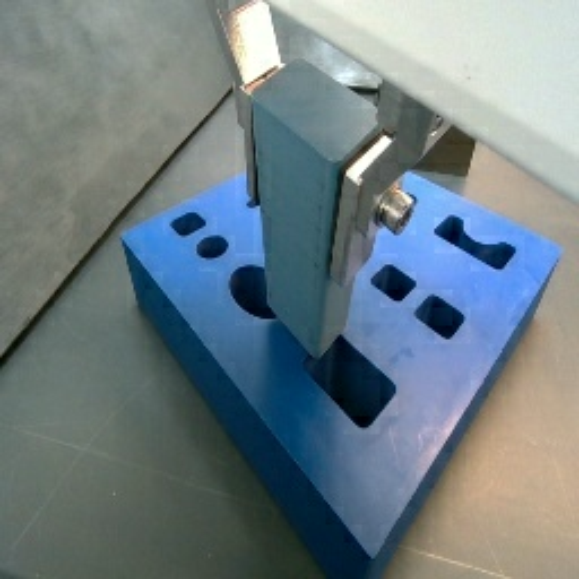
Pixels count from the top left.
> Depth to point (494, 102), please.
roughly 0.064 m
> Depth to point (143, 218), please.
roughly 0.376 m
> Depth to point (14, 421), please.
roughly 0.225 m
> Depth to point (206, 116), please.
roughly 0.548 m
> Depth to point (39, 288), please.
roughly 0.285 m
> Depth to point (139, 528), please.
roughly 0.186 m
